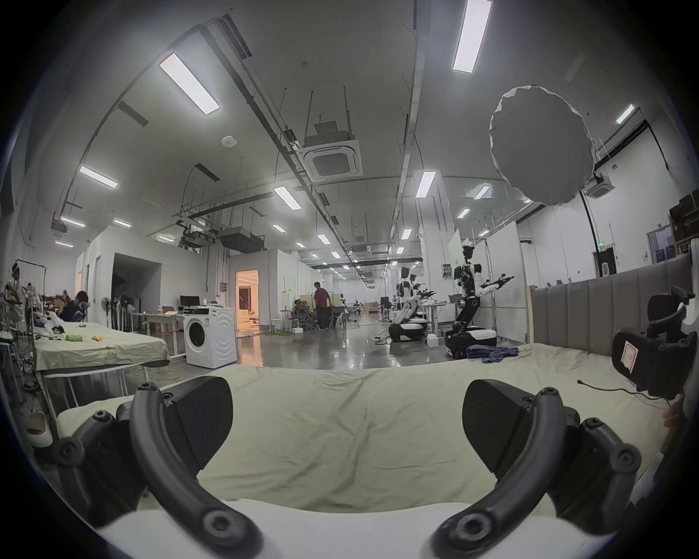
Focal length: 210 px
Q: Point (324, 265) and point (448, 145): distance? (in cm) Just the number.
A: 618
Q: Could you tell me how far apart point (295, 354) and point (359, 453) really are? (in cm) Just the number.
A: 362
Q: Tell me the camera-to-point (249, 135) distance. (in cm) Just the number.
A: 416
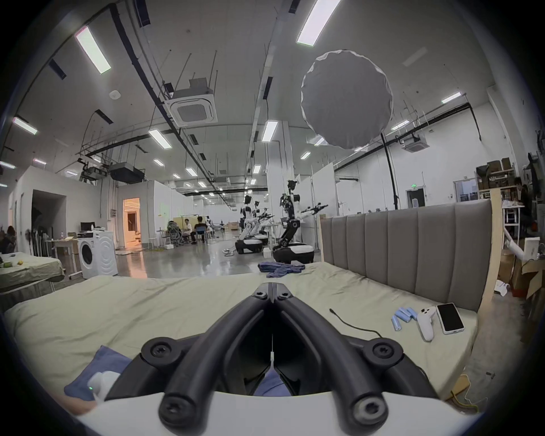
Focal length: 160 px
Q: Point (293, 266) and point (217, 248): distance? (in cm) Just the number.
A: 482
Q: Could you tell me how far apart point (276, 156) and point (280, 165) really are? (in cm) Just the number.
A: 46
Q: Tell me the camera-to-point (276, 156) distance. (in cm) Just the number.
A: 677
